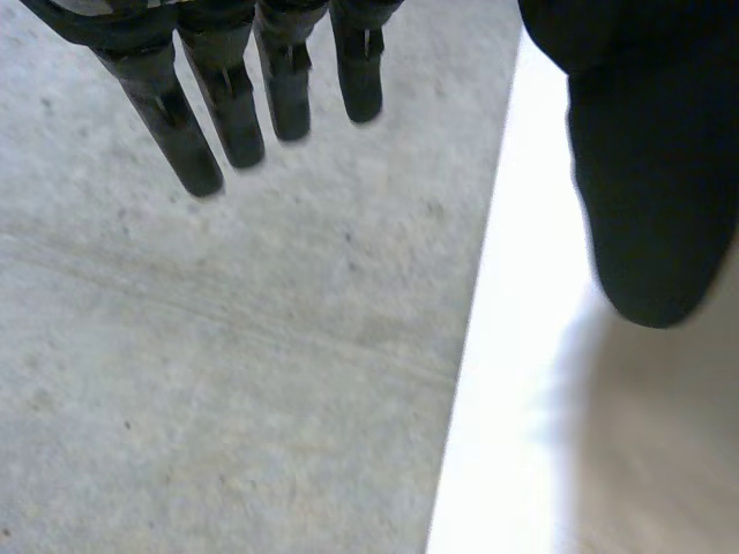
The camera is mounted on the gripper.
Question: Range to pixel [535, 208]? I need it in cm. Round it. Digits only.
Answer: 44

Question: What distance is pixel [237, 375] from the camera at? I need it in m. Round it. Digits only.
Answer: 0.48

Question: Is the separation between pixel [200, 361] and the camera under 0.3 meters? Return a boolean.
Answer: False

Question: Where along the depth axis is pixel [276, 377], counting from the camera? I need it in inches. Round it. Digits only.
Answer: 19

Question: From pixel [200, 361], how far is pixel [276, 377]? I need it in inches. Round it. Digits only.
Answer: 3

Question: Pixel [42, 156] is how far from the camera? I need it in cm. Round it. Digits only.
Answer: 53

